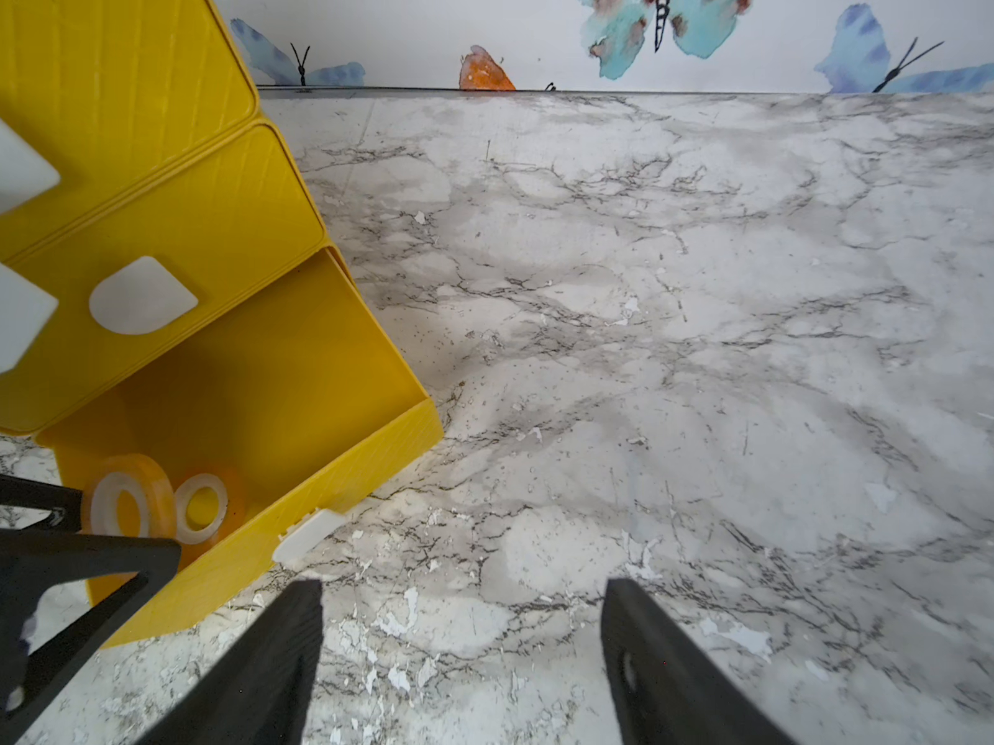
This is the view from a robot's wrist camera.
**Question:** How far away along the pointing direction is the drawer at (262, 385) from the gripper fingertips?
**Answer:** 19.5cm

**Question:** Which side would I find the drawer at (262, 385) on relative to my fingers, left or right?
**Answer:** Left

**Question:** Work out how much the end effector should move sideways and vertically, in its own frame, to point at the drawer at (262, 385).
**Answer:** Left 13.4cm, then down 5.3cm

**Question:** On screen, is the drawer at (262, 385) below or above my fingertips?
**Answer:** Above

